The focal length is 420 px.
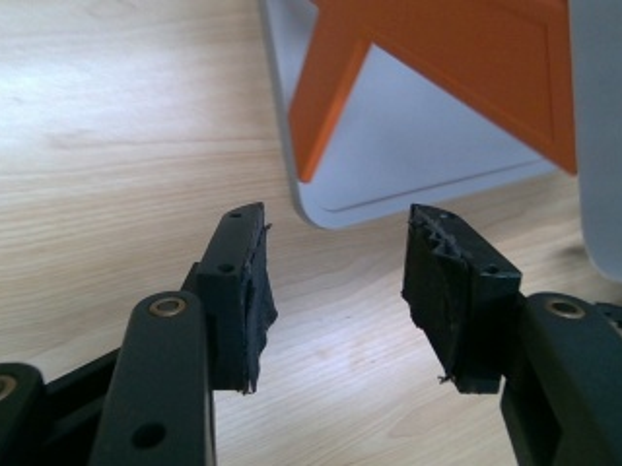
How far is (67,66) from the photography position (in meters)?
0.187

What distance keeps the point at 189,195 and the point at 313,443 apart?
0.174 metres

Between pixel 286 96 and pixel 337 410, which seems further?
pixel 337 410

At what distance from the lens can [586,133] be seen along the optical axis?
0.311 ft

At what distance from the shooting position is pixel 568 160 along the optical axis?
11.4cm

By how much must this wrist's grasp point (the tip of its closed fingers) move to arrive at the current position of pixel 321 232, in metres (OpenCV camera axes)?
(0.000, -0.003, 0.142)

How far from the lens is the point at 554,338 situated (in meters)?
0.065

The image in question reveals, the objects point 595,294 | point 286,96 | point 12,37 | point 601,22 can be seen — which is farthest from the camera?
point 595,294

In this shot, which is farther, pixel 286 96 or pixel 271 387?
pixel 271 387

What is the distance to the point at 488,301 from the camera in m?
0.080

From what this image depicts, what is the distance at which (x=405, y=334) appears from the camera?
0.291m

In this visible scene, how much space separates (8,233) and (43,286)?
2.8 centimetres

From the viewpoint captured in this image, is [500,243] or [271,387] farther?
[500,243]

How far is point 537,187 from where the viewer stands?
0.337 metres

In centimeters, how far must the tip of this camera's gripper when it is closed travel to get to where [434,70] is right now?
7.1

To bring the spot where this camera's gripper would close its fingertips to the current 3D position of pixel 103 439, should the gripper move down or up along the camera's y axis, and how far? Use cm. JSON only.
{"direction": "down", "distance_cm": 2.2}

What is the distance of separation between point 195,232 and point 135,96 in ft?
0.239

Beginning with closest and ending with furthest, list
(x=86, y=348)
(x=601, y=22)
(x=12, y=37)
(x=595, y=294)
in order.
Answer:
(x=601, y=22), (x=12, y=37), (x=86, y=348), (x=595, y=294)

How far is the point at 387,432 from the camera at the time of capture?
294mm

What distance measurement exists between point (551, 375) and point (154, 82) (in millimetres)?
203

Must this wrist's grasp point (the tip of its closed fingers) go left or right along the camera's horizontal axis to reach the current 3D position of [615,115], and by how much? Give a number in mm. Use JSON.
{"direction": "right", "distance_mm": 57}

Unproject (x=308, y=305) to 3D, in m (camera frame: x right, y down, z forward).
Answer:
(-0.002, 0.044, 0.255)

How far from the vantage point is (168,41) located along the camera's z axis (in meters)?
0.204

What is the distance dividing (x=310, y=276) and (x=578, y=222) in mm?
255

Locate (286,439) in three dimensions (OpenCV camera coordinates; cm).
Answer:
(-1.5, 12.7, 25.8)

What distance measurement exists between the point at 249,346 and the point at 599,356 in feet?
0.194

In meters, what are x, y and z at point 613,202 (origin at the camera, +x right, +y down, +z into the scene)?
(0.066, -0.007, 0.094)
